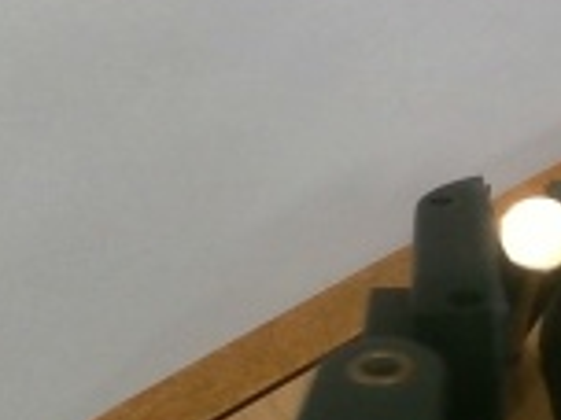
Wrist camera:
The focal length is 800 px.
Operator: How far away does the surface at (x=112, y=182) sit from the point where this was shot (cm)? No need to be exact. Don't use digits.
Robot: fifteen centimetres
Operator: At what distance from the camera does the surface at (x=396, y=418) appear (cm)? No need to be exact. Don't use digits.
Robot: seven centimetres
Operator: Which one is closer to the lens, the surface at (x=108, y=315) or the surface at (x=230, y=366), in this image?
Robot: the surface at (x=230, y=366)
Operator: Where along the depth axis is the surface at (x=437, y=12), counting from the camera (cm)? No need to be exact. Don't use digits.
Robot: seventeen centimetres
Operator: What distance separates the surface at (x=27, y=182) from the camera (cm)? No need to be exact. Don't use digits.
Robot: fifteen centimetres
